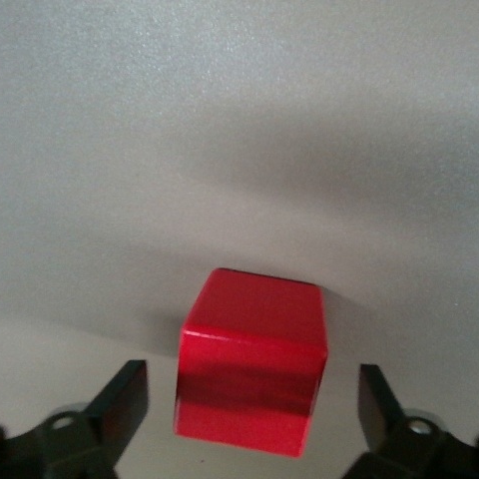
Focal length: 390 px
Width of the red block greater than 6.7 cm? Return a boolean.
Answer: False
Give me the range from the camera to the red block. Round it.
Answer: Roughly 13 cm.
